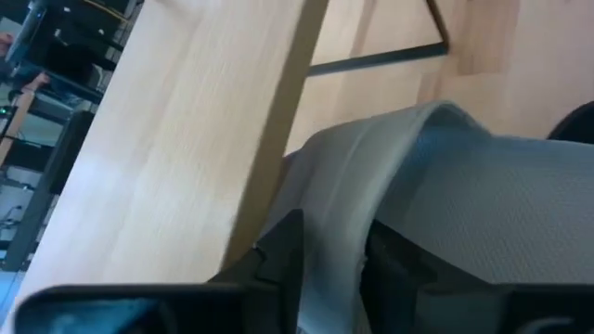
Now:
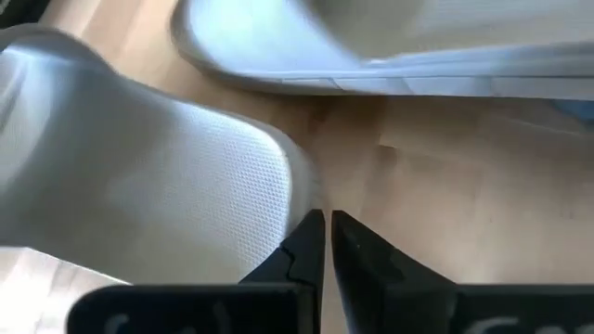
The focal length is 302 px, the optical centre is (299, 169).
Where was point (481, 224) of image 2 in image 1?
out of view
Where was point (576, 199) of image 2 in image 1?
out of view
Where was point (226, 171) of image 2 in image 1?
out of view
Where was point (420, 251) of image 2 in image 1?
out of view
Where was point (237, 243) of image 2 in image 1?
out of view
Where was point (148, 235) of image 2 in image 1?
out of view
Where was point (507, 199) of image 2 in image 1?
out of view
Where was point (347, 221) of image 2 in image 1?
on the gripper
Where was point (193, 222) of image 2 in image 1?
out of view
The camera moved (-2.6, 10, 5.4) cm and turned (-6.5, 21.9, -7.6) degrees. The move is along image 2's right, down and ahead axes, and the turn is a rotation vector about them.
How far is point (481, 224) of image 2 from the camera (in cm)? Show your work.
Same point in image 1: out of view, so can't triangulate
Depth ≈ 12.6 cm
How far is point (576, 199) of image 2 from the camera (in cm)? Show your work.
Same point in image 1: out of view, so can't triangulate
Depth ≈ 12.0 cm
